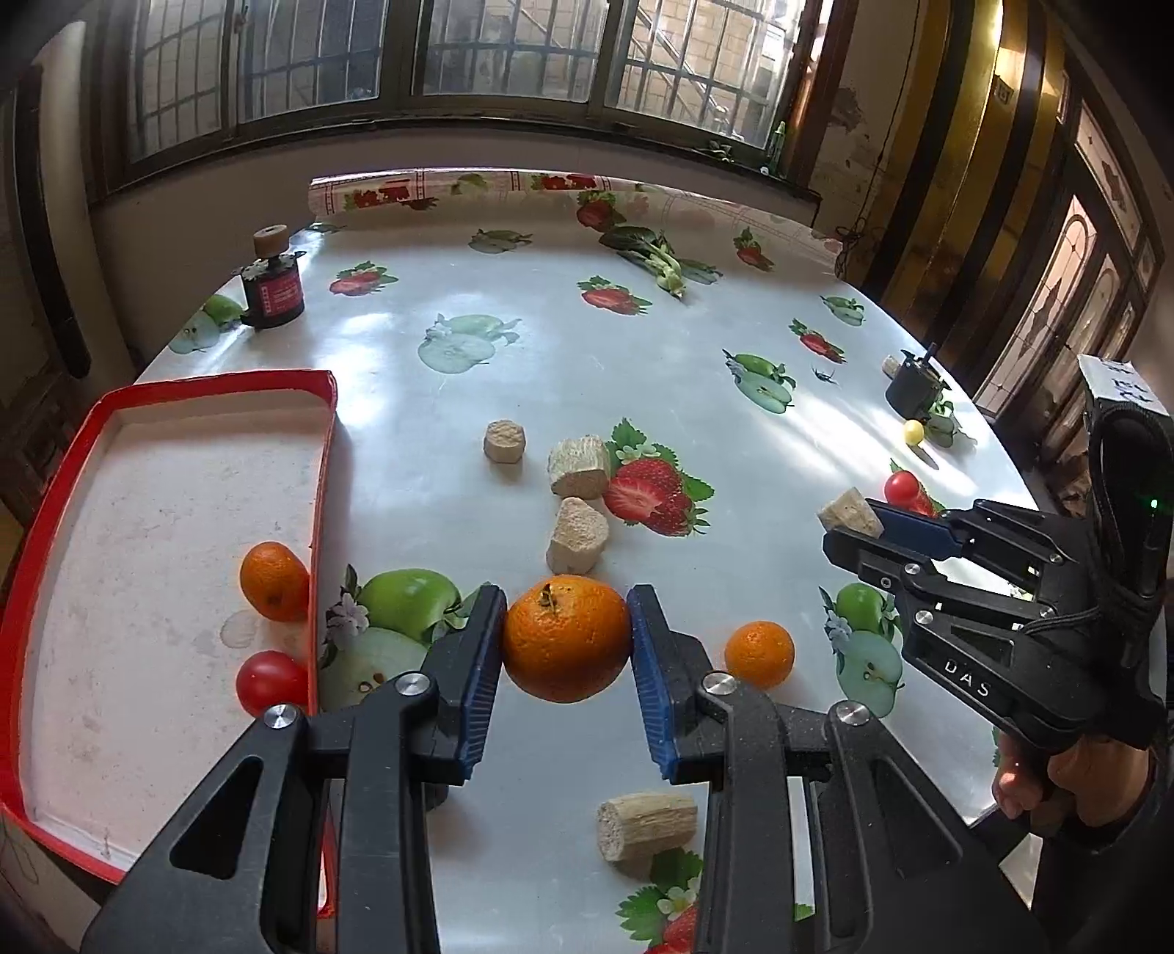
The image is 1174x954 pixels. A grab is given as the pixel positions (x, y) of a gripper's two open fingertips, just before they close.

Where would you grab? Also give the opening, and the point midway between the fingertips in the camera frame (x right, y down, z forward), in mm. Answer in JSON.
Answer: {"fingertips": [[467, 446], [540, 451]], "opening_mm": 45, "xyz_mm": [-37, -20, 274]}

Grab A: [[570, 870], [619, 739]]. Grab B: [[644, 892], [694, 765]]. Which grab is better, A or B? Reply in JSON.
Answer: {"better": "B", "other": "slips"}

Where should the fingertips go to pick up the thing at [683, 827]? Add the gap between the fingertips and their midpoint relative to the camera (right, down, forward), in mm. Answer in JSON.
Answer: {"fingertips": [[575, 830], [707, 813]], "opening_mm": 58, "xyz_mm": [33, 141, 145]}

